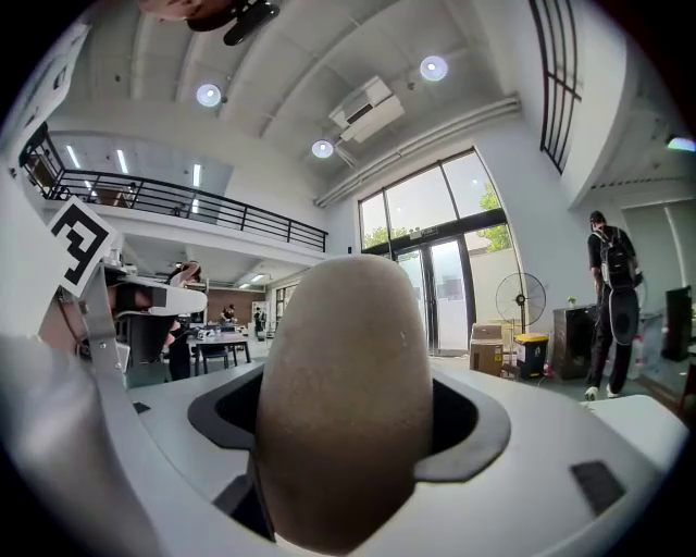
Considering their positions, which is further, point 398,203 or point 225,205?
point 398,203

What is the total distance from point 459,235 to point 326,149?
3527 millimetres

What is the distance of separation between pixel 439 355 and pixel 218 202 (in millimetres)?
5739

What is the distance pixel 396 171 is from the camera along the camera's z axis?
352.9 cm

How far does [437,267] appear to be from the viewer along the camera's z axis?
10.245 feet

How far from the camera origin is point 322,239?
4942mm

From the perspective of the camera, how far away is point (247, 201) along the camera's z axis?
11.305 feet

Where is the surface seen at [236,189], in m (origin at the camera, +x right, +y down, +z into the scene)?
(-2.682, -2.271, 3.286)

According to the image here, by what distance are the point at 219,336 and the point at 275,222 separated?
10.038 feet

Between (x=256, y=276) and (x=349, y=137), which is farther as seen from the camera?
(x=256, y=276)

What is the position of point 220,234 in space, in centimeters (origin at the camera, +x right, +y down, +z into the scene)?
(-238.5, -90.7, 261.3)

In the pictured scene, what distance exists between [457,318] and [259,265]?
16.161 ft

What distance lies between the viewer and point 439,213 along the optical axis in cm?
311.5

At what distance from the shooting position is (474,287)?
8.447 feet

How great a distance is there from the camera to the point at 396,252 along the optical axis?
3739mm

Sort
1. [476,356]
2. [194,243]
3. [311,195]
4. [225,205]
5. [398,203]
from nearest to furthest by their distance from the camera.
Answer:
1. [476,356]
2. [194,243]
3. [225,205]
4. [398,203]
5. [311,195]

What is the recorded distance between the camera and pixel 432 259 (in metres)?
3.21

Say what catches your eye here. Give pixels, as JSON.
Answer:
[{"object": "case", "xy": [343, 404]}]
